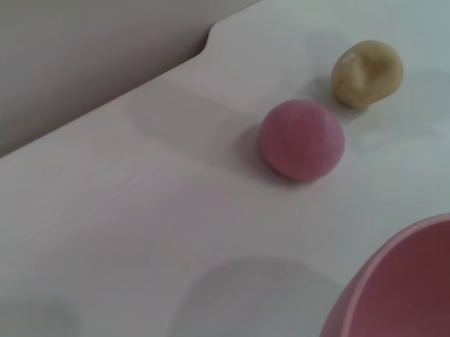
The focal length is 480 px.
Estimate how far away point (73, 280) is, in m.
0.289
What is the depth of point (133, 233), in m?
0.317
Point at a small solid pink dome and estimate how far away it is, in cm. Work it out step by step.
Pixel: (302, 143)
Edges: (267, 115), (335, 164)
Span in the image = sqrt((335 - 267)^2 + (164 - 115)^2) = 84 px
True span: about 6.2 cm
Depth = focal length * true span / span in the image = 480 * 6.2 / 84 = 35.4 cm
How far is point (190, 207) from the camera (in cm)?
33.9
